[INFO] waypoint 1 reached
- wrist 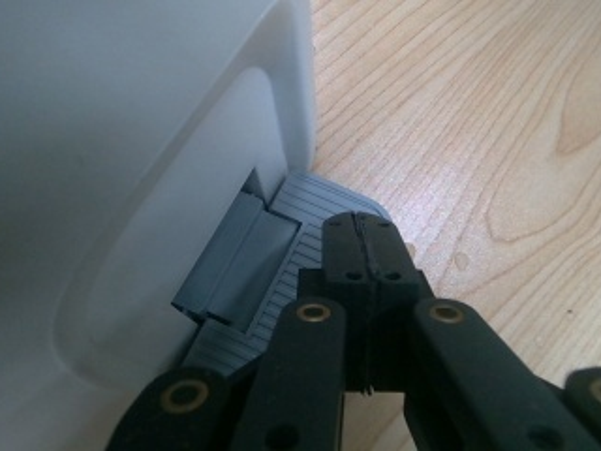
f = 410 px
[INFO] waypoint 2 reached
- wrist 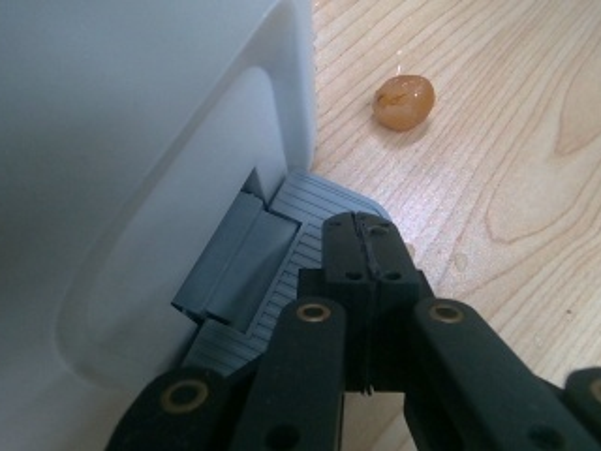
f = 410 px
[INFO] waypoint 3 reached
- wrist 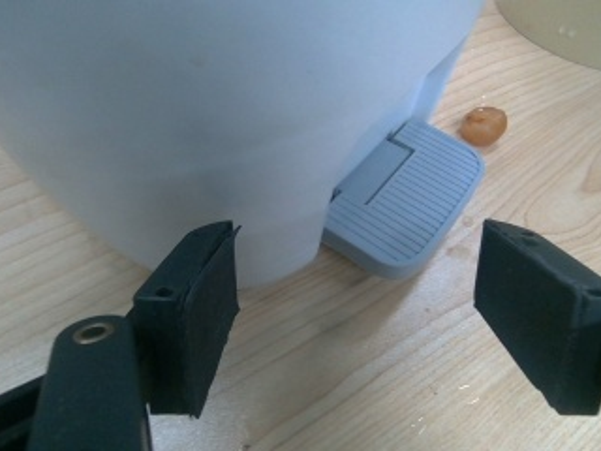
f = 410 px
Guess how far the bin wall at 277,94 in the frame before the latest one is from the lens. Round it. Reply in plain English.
Around 10 centimeters.
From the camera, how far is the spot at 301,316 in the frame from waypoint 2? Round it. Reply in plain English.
Approximately 7 centimeters.
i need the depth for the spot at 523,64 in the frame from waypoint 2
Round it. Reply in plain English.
Somewhere near 16 centimeters.
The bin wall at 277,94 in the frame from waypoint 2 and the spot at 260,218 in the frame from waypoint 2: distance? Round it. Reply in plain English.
The distance is about 3 centimeters.
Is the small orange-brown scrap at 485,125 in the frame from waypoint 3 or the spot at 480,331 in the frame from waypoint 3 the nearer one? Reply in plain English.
The spot at 480,331 in the frame from waypoint 3.
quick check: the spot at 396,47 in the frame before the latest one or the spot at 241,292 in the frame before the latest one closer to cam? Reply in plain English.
It's the spot at 241,292 in the frame before the latest one.
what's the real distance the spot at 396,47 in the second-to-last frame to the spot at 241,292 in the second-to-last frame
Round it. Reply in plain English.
roughly 13 centimeters
